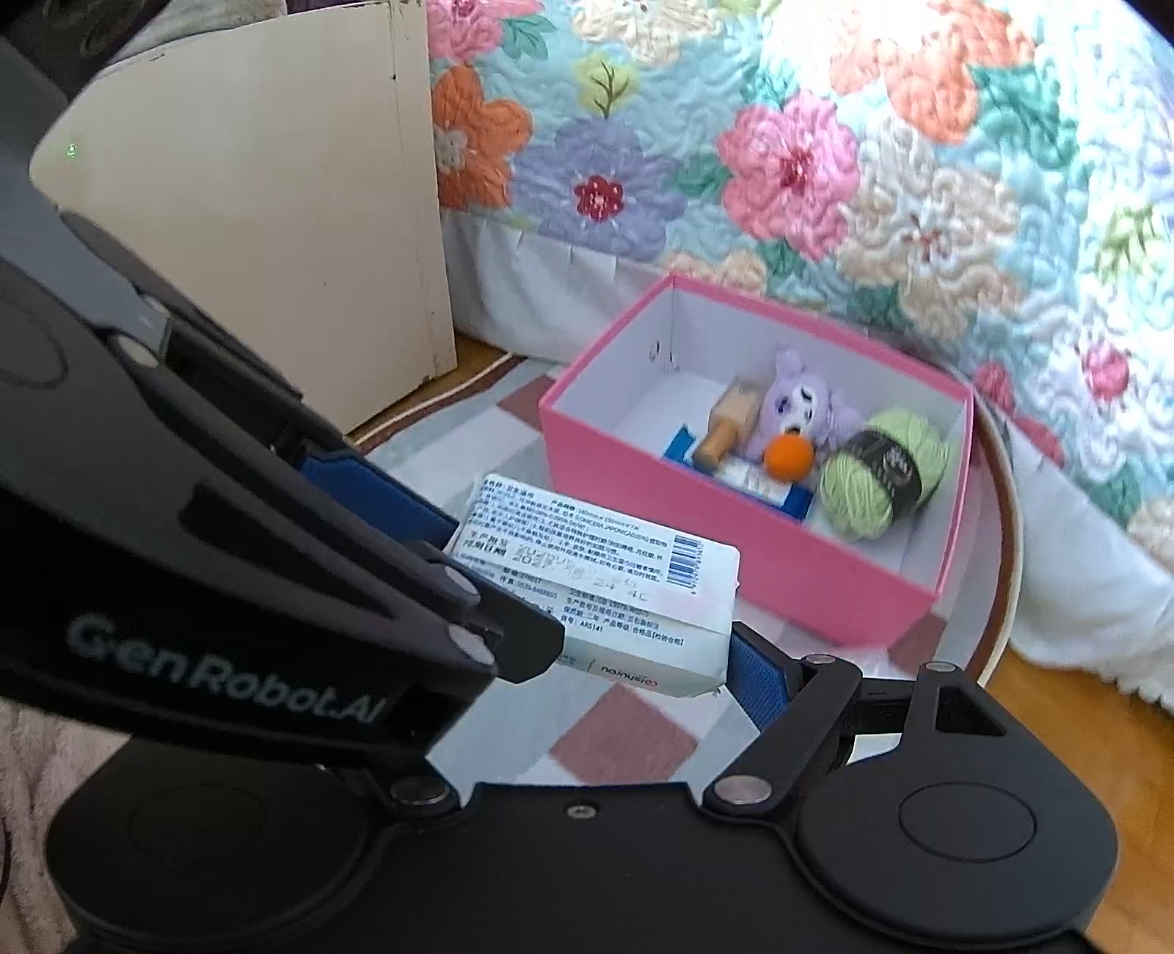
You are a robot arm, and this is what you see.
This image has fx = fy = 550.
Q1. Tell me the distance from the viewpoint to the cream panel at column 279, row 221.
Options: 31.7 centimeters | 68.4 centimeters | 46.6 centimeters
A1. 31.7 centimeters

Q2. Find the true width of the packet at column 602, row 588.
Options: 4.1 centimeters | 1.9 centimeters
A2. 4.1 centimeters

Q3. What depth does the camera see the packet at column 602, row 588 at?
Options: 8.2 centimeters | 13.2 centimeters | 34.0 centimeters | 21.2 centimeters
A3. 13.2 centimeters

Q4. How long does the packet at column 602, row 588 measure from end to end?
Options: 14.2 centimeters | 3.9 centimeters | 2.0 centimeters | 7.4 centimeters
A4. 7.4 centimeters

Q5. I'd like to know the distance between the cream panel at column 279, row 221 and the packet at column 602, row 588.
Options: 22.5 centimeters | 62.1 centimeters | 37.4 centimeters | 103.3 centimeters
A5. 37.4 centimeters

